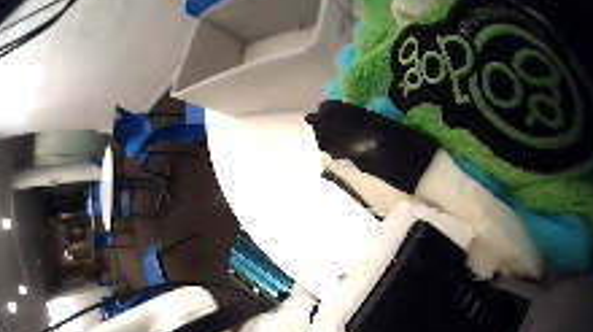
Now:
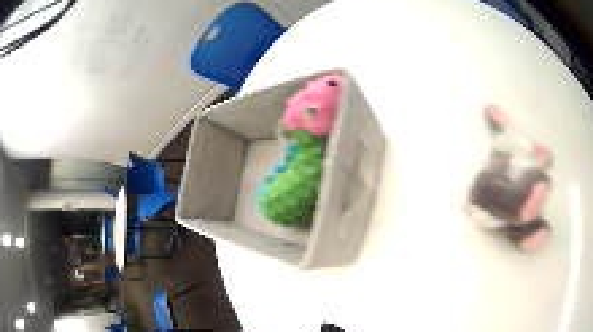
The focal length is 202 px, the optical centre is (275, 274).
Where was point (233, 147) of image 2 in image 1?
[232, 45]
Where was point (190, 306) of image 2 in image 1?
[181, 263]
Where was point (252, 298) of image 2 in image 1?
[248, 181]
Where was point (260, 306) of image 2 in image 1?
[257, 186]
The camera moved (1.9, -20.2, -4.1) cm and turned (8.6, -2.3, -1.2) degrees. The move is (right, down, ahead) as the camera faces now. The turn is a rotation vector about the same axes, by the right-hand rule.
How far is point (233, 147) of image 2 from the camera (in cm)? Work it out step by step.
In image 1: (232, 45)
Lens distortion: too large to triangulate
Estimated depth ~ 42.2 cm
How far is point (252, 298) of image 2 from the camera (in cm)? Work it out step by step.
In image 1: (248, 181)
Lens distortion: too large to triangulate
Estimated depth ~ 49.6 cm
